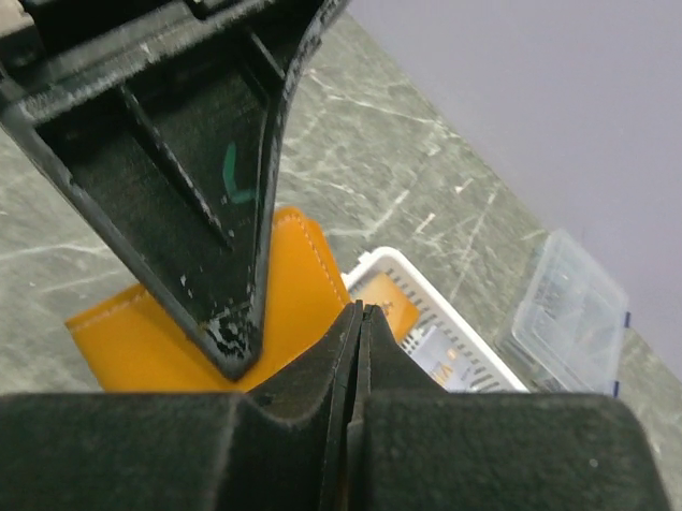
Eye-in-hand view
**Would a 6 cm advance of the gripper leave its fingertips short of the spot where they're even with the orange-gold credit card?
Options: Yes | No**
Yes

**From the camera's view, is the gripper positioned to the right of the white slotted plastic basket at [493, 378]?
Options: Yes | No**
No

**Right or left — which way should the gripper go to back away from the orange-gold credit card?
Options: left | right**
left

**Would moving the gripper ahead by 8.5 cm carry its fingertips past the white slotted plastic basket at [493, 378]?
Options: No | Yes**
No

